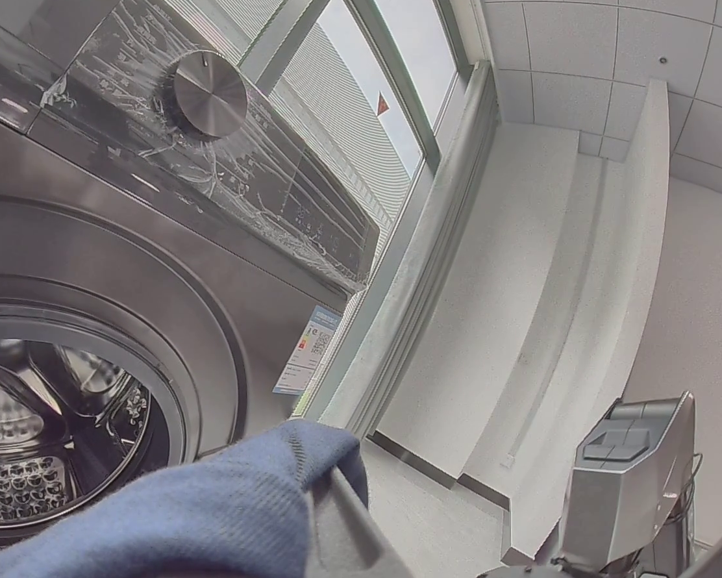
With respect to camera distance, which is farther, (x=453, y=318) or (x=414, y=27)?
(x=453, y=318)

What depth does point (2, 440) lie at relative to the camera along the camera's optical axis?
0.300 metres

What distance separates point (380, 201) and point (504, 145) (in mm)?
1413

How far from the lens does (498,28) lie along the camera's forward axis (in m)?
1.786

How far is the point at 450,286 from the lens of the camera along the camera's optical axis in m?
2.511

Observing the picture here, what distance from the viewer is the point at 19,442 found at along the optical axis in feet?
1.070

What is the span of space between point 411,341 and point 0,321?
2.258 m

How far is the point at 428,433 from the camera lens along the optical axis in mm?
2313

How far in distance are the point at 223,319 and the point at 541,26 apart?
2.404 meters

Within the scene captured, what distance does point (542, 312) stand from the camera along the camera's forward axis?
241.6 cm

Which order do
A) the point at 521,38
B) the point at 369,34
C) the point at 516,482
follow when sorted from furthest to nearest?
the point at 516,482, the point at 521,38, the point at 369,34

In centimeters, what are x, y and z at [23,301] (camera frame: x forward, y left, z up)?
(13.5, 19.5, -1.1)

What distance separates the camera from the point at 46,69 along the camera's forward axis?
0.098 m

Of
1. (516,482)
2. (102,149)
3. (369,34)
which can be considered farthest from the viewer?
(516,482)

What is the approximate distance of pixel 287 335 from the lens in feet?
1.127

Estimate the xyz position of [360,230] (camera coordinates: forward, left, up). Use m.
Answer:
(0.392, 0.000, 0.067)

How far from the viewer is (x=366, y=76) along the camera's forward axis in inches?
56.86

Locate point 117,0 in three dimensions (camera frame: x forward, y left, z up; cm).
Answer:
(11.6, 12.7, 16.4)

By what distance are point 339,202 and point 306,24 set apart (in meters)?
1.001

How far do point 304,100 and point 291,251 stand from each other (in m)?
1.143

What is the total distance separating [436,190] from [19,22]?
7.034ft

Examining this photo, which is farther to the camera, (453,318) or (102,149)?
(453,318)

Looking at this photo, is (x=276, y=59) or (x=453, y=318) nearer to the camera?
(x=276, y=59)
